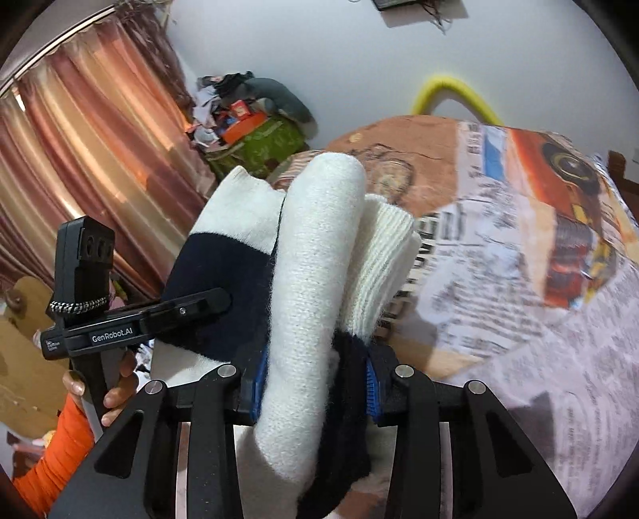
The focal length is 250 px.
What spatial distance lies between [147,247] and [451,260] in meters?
1.70

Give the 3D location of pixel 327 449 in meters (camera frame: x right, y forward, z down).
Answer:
(0.006, 0.080, 0.075)

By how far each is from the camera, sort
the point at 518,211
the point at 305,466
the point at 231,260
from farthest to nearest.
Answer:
the point at 518,211 → the point at 231,260 → the point at 305,466

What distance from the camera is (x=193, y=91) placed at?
144.2cm

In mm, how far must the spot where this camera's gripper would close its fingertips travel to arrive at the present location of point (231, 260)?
78

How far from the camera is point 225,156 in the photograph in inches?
54.52

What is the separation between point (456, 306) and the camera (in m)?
0.19

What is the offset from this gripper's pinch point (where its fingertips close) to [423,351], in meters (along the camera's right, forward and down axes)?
(0.092, 0.054, 0.036)

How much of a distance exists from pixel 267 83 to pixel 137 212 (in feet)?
3.87

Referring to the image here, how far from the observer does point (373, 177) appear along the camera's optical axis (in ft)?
1.52

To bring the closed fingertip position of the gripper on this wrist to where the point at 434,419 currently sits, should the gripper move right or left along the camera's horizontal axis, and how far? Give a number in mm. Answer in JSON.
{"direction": "right", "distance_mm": 34}

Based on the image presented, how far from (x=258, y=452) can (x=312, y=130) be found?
1.67 meters

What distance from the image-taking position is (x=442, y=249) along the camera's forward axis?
0.25 metres

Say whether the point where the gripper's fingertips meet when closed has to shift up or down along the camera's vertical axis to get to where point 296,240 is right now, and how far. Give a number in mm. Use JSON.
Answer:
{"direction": "up", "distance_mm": 46}

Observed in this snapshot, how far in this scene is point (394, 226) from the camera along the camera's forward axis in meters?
0.12

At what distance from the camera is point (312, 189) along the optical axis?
100 millimetres

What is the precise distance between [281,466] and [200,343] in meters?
0.10

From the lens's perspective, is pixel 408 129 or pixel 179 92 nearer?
pixel 408 129

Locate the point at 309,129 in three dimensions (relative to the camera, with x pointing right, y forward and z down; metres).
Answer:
(-0.017, 1.443, -0.888)

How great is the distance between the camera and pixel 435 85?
0.88 meters

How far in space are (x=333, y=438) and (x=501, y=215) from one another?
29.4cm

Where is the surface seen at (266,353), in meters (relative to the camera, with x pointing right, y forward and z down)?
(-0.018, 0.093, 0.035)

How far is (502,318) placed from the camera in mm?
152

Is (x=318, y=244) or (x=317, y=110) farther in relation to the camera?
(x=317, y=110)

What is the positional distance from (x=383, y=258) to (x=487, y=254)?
18.4 centimetres

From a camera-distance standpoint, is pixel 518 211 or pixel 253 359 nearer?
pixel 253 359

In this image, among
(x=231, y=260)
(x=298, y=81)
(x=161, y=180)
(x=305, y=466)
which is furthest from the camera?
(x=161, y=180)
